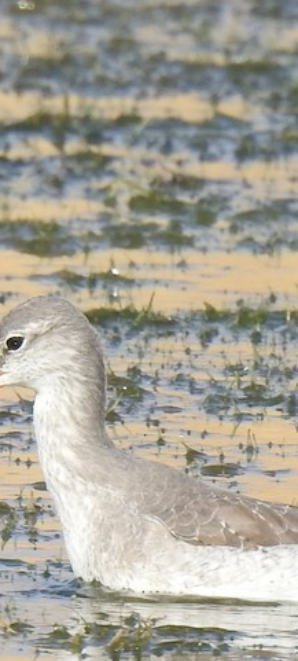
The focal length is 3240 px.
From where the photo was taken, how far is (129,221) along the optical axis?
18585 mm

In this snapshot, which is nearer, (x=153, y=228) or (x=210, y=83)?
(x=153, y=228)

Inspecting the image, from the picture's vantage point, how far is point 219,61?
22.5 m

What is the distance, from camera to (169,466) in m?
13.6

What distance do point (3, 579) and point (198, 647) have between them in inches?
43.2

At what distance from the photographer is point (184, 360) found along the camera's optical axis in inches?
629

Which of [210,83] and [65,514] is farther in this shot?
[210,83]

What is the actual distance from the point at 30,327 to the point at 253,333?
11.0 ft

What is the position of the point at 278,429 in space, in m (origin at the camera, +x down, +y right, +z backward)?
(0.45, 0.59, -14.81)

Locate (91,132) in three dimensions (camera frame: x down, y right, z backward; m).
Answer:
(-1.24, -0.36, -20.41)

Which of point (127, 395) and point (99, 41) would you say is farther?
point (99, 41)

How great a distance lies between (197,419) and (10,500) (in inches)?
57.5

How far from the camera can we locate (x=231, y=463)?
14161mm

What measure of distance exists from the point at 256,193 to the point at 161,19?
477 centimetres

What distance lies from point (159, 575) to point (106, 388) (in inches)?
77.9

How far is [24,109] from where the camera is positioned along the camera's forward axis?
21159 millimetres

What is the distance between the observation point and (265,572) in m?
12.4

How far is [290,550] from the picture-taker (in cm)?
1231

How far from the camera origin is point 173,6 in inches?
954

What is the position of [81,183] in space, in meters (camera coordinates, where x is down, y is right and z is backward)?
(-0.88, -0.40, -19.54)

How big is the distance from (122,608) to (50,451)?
80 cm

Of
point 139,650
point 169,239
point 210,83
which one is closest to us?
point 139,650

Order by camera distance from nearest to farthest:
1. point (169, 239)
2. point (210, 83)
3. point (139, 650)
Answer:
point (139, 650), point (169, 239), point (210, 83)
